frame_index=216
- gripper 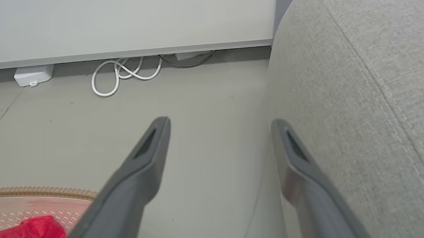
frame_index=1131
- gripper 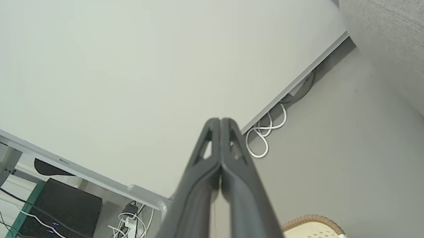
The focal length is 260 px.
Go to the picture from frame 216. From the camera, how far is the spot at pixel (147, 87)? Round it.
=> Approximately 71 cm.
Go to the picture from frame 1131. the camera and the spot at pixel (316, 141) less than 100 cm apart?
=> Yep.
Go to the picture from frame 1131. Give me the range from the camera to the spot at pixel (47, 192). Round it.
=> Its depth is about 183 cm.
